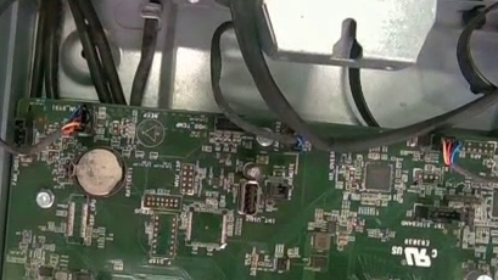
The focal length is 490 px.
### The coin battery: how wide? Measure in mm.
around 22 mm

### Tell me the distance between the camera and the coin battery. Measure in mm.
around 207 mm

